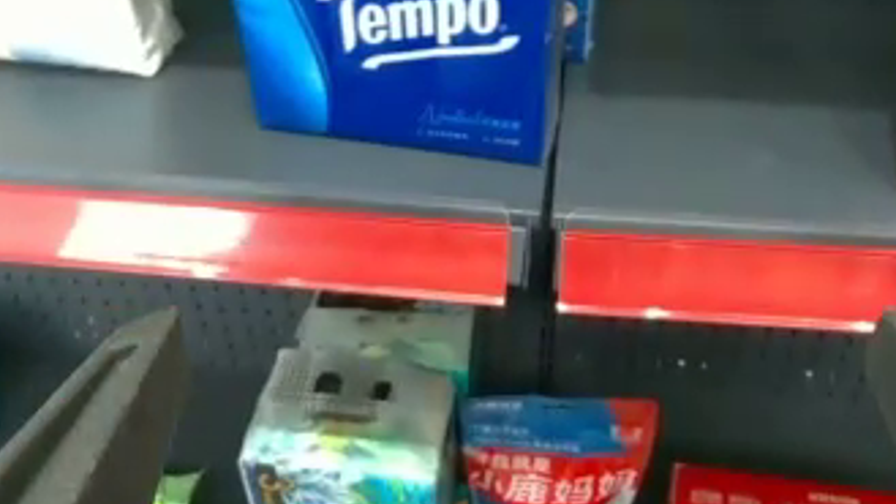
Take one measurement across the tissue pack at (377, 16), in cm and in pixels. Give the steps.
True size ~ 16.2 cm
Opposite edges: (238, 16), (562, 16)
Apparent size = 562 - 238 = 324 px
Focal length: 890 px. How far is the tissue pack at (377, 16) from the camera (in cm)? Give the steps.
Distance from the camera = focal length * true size / apparent size = 890 * 16.2 / 324 = 44.5 cm
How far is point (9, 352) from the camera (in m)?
0.936
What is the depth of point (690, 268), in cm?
42.0
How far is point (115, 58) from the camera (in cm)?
53.1
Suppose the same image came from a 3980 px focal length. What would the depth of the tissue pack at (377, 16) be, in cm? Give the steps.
Distance from the camera = focal length * true size / apparent size = 3980 * 16.2 / 324 = 199.0 cm
